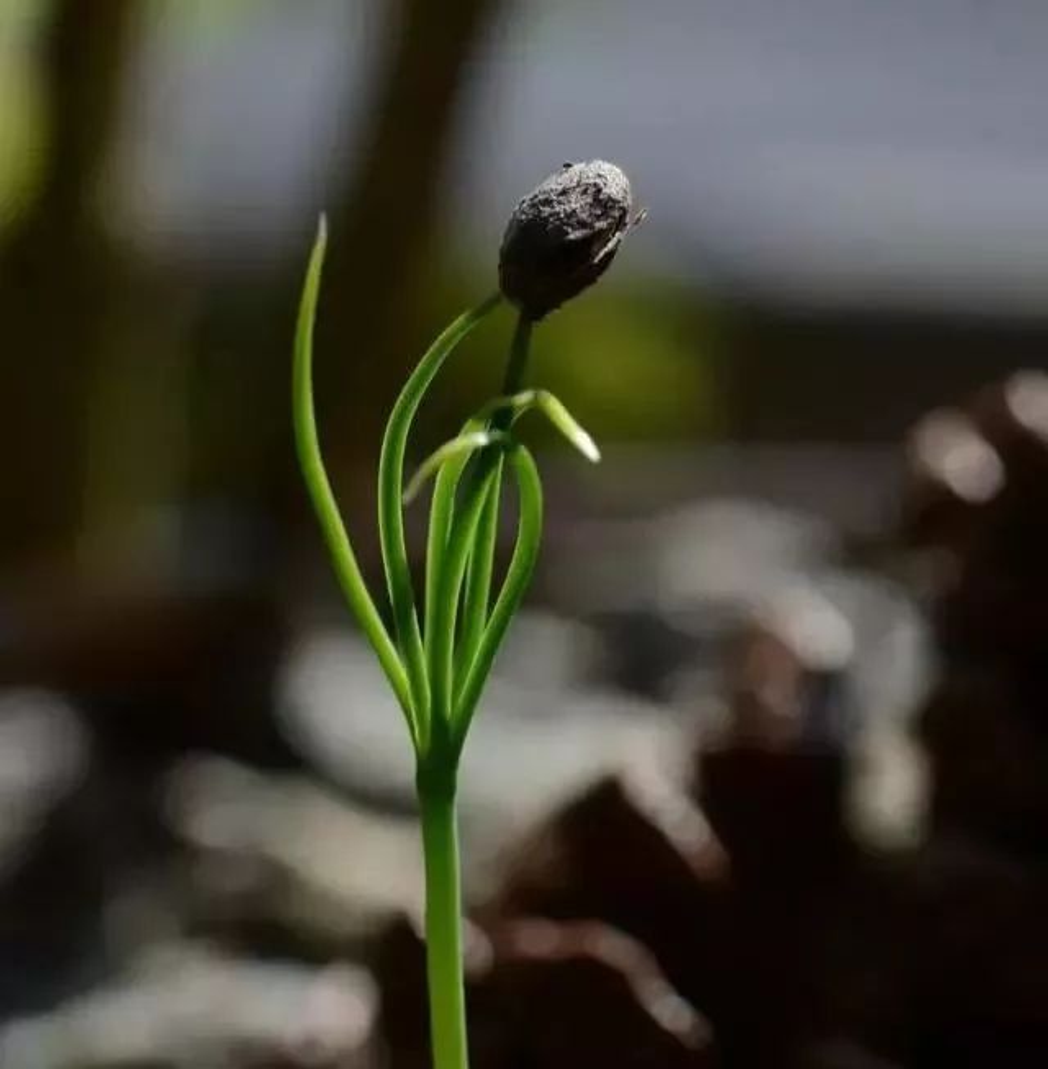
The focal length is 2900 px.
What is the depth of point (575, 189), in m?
0.118
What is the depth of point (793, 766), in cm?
18.0
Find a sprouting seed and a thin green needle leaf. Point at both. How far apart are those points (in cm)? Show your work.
Sprouting seed: pixel (564, 236), depth ≈ 11.6 cm
Thin green needle leaf: pixel (326, 496), depth ≈ 12.2 cm
Gap in the image plane ≈ 1.4 cm
Depth gap = 12.2 - 11.6 = 0.6 cm
Straight-line distance = √(gap in the image plane² + depth gap²) = √(1.4² + 0.6²) = 1.5 cm
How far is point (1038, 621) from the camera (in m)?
0.166
